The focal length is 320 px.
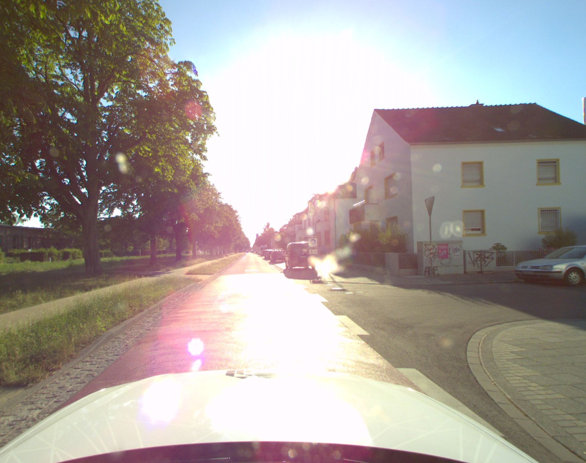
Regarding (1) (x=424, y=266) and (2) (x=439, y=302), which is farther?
(1) (x=424, y=266)

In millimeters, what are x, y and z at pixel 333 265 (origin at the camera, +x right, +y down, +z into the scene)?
(2921, 2642, 25470)

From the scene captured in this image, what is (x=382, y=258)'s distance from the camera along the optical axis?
1794cm

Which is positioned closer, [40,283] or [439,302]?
[439,302]

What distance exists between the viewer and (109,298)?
791 cm

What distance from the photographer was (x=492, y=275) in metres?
15.8

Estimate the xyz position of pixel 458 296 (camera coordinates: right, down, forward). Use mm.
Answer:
(4777, 1935, 10165)

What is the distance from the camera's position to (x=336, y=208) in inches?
1562

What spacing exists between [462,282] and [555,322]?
6.95 metres

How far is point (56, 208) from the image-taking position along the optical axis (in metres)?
15.0

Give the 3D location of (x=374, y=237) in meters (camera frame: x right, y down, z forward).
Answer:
(5.16, 0.47, 22.09)

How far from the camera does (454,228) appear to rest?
20.9m

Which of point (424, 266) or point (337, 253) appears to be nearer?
point (424, 266)

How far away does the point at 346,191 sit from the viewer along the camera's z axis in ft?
132

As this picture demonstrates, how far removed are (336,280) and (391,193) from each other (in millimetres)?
10979

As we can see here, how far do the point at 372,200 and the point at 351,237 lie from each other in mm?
3598

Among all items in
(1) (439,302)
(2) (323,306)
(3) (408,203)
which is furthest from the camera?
(3) (408,203)

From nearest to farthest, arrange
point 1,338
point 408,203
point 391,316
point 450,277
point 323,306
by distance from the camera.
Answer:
point 1,338, point 391,316, point 323,306, point 450,277, point 408,203

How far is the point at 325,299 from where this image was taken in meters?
9.25

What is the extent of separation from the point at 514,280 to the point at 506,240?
318 inches

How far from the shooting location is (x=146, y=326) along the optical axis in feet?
19.7

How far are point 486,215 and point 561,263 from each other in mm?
9088

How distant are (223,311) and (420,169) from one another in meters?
17.2
